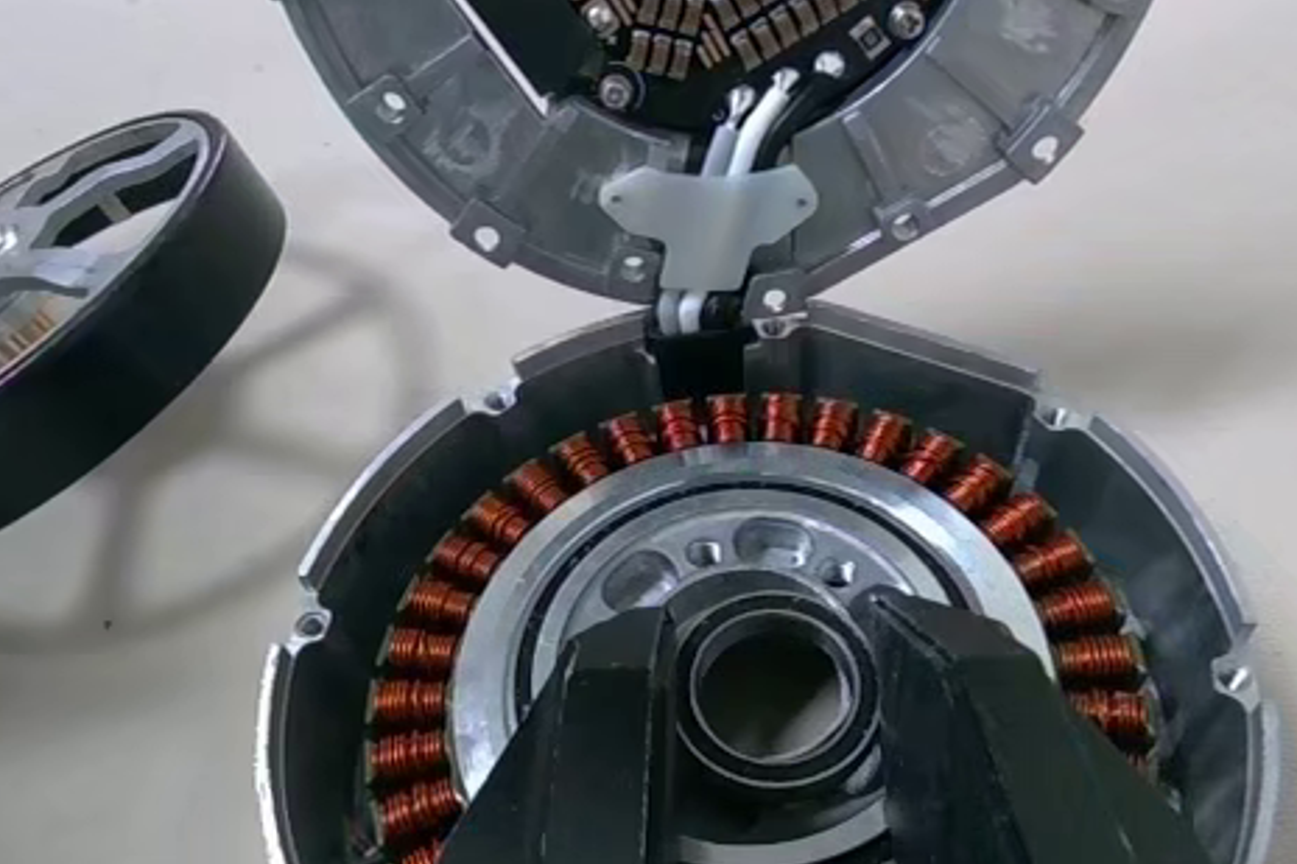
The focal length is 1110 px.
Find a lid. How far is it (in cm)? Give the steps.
Location: (535, 23)
Opposite edges: (322, 75), (1108, 75)
Size in pixels = 1108 - 322 = 786 px
True size ≈ 8.4 cm
Distance from the camera = focal length · true size / size in pixels = 1110 · 8.4 / 786 = 11.9 cm
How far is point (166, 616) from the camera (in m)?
0.158
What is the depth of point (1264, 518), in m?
0.145
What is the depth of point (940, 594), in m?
0.108
